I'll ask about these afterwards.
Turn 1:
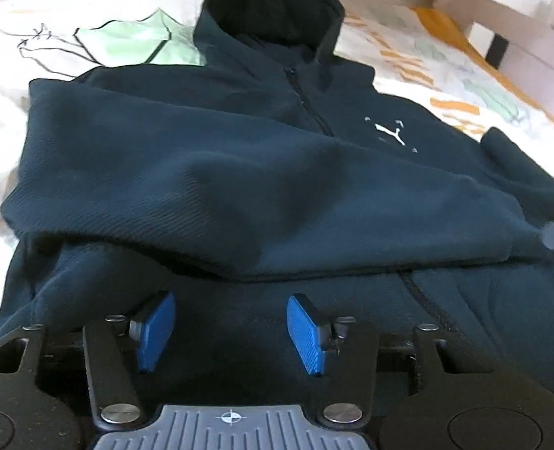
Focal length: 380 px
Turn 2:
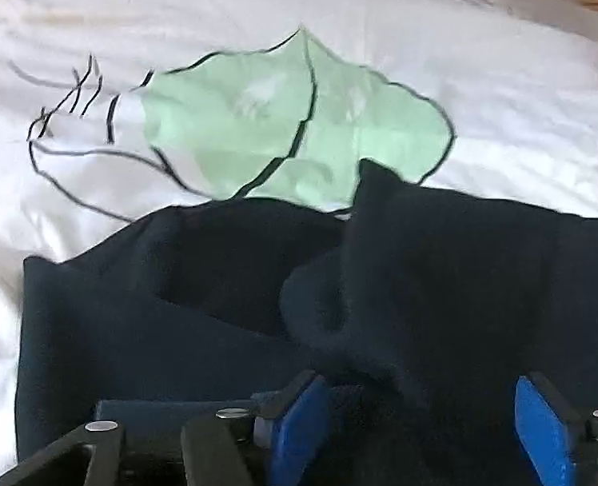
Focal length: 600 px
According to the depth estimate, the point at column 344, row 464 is 17.2 cm from the camera.
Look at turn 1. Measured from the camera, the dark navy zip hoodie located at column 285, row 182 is 20.3 cm away.
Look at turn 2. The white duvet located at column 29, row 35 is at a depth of 45.8 cm.
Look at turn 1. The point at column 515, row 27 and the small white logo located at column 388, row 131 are 102.6 cm apart.
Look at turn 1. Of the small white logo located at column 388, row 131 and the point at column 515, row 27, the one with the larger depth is the point at column 515, row 27.
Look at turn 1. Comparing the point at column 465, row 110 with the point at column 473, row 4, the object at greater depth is the point at column 473, row 4.
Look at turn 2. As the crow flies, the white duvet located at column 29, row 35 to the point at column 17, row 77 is 8.6 cm.
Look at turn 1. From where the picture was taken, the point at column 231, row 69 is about 33.4 cm away.
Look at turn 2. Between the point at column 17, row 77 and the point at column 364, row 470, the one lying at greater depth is the point at column 17, row 77.
